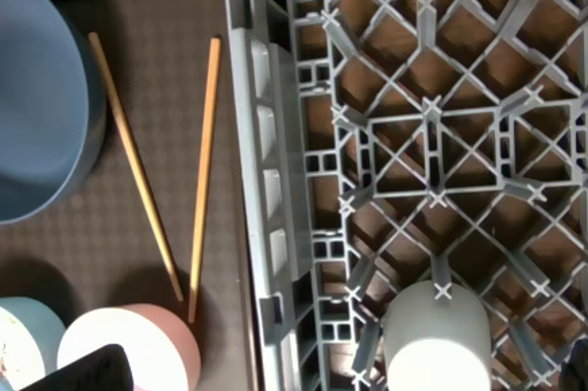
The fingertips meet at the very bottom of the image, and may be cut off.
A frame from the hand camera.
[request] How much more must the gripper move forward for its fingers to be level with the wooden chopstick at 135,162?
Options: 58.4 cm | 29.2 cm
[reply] 29.2 cm
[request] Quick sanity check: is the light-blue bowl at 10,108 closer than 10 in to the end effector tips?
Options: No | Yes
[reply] No
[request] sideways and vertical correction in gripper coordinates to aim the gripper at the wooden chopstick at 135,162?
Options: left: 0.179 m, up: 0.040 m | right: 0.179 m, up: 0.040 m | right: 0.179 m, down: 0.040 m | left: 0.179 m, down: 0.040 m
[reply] left: 0.179 m, down: 0.040 m
